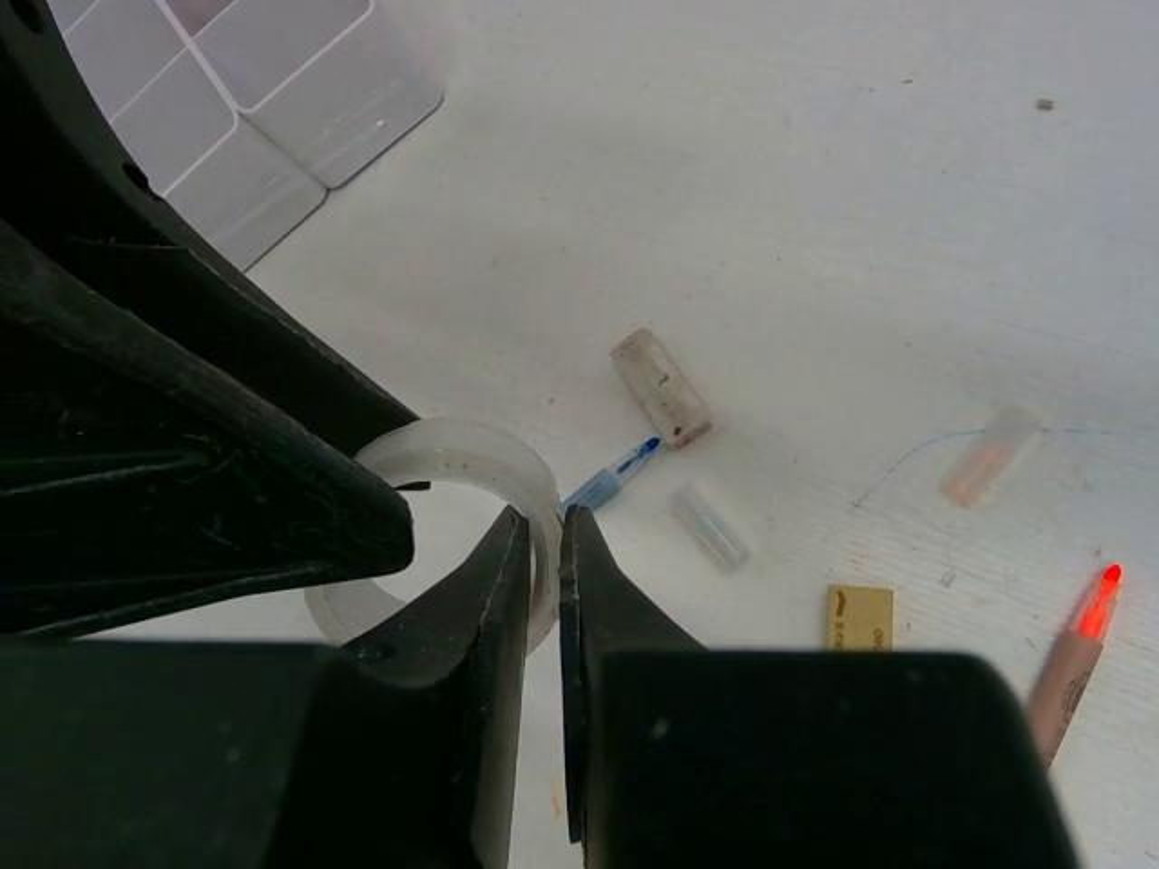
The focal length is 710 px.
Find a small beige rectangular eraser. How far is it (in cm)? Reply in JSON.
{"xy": [859, 614], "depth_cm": 24.7}
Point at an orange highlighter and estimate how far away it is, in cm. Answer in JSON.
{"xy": [1076, 650], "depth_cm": 22.2}
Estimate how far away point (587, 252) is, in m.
0.350
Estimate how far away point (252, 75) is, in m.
0.400
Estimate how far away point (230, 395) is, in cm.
10.6
